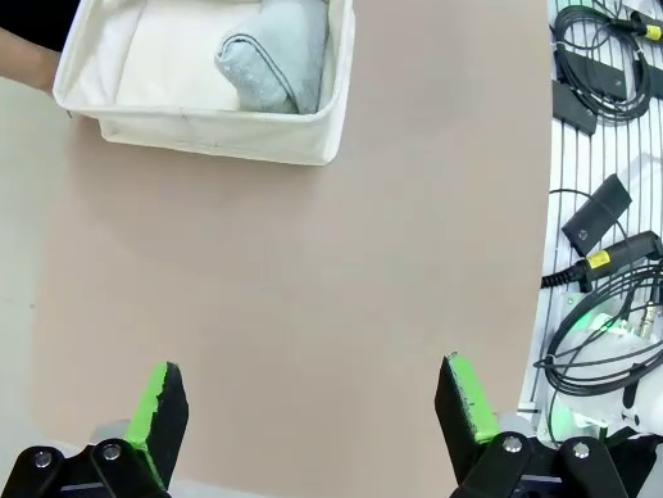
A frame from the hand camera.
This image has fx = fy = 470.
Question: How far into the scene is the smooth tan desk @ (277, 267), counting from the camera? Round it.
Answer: About 0.50 meters

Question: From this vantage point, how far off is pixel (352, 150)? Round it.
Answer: About 0.51 meters

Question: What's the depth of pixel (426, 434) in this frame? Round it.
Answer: About 0.50 meters

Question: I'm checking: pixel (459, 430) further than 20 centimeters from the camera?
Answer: No

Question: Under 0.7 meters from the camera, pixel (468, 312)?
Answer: Yes

